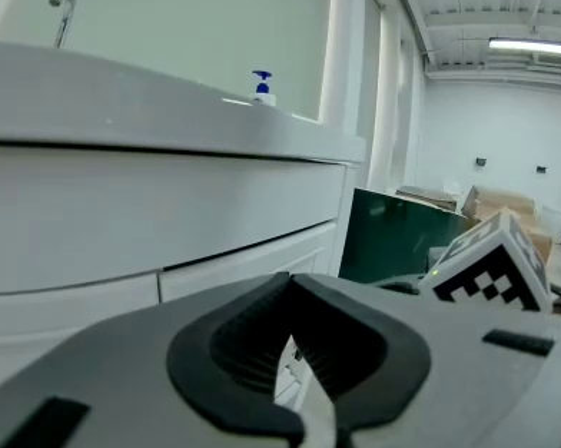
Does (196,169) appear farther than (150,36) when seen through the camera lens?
No

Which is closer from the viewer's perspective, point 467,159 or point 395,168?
point 395,168

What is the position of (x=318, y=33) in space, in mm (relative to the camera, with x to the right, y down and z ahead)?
(250, -1261, 1063)

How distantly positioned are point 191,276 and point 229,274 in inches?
1.66

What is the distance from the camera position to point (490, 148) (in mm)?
2850

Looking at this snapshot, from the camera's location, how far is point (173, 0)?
0.480 meters

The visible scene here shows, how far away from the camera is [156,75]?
10.1 cm

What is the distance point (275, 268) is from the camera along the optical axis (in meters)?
0.277

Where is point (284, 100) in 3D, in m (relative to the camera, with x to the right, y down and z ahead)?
(0.015, -0.687, 1.072)

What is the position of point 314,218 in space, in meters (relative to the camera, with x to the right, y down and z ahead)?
(0.050, -0.008, 0.319)

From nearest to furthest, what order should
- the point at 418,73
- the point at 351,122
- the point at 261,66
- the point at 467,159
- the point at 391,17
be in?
1. the point at 261,66
2. the point at 351,122
3. the point at 391,17
4. the point at 418,73
5. the point at 467,159

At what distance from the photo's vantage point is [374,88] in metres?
1.873

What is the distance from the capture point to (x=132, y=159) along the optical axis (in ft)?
0.410

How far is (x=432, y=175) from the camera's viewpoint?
359.4cm

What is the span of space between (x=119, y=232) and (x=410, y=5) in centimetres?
344.8

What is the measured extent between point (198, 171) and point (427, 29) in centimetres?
390.1

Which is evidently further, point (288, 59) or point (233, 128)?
point (288, 59)

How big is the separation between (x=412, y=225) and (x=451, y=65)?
5028 mm

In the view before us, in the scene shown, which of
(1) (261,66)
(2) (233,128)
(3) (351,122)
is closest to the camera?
(2) (233,128)

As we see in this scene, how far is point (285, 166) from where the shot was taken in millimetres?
237

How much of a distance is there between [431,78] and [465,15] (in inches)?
66.24

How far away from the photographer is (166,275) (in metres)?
0.176

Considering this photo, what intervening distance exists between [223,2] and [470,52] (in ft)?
15.277
